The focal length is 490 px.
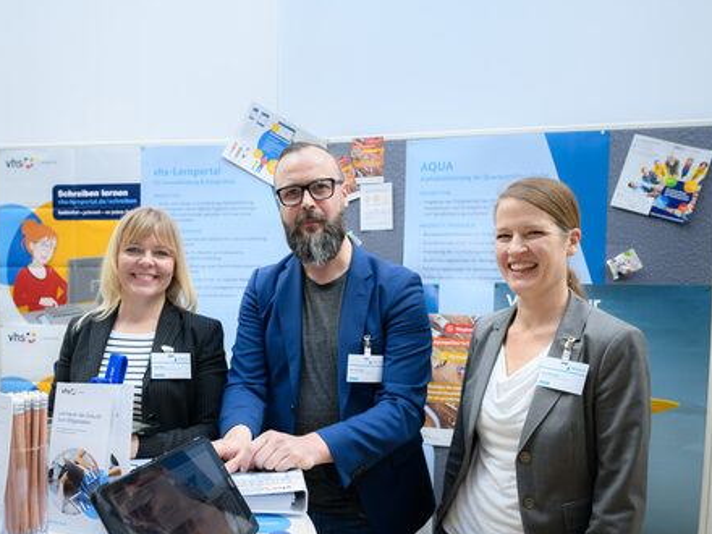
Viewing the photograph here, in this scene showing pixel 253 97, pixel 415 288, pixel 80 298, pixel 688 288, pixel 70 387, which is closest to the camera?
pixel 70 387

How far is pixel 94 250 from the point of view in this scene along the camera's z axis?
237 centimetres

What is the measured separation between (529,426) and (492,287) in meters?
1.10

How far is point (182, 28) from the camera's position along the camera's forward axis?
2.91 m

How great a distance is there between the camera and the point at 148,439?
1.25m

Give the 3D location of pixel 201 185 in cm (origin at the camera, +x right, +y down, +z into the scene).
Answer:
(-74, -39, 230)

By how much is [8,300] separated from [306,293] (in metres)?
1.95

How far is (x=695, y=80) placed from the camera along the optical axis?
236cm

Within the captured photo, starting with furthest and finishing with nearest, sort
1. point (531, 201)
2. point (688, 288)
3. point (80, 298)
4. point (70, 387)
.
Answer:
point (80, 298)
point (688, 288)
point (531, 201)
point (70, 387)

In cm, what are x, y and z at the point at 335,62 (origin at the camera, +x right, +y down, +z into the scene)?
(-12, -113, 273)

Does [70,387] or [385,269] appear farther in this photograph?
[385,269]

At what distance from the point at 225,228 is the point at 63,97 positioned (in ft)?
5.82

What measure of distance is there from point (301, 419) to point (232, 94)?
219 cm

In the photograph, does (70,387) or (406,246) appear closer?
(70,387)

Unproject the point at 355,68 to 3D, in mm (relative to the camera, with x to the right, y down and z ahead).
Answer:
(-10, -1085, 2713)

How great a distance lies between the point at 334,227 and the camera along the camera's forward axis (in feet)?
4.30

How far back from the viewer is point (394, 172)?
2.19 m

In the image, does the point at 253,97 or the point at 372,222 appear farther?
the point at 253,97

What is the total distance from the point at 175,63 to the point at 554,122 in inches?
85.5

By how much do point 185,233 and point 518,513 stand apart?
6.00ft

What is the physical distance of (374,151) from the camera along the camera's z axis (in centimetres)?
220

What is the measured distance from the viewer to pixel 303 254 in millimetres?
1319

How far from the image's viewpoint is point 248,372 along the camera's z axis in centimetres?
135
